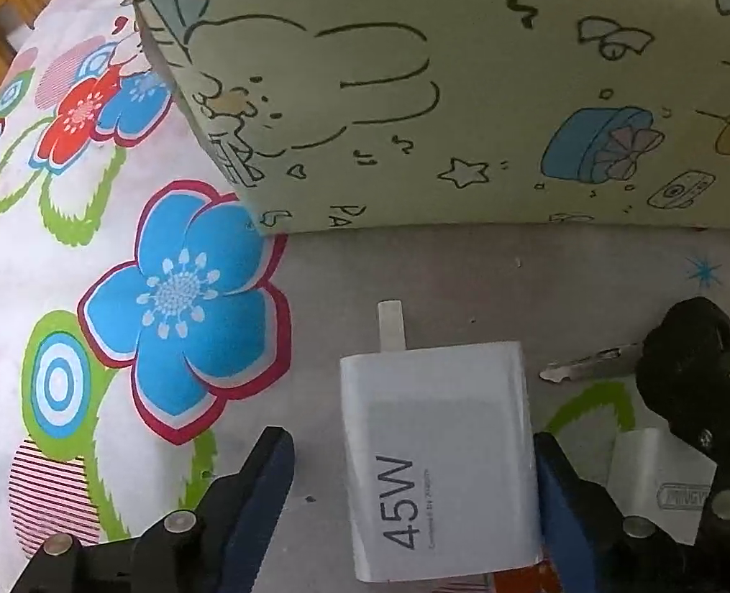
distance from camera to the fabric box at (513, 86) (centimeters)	7.6
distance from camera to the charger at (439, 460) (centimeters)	9.4
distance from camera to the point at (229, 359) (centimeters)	13.4
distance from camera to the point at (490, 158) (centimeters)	9.9
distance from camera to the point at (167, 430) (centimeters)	12.9
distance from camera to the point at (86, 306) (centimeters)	14.8
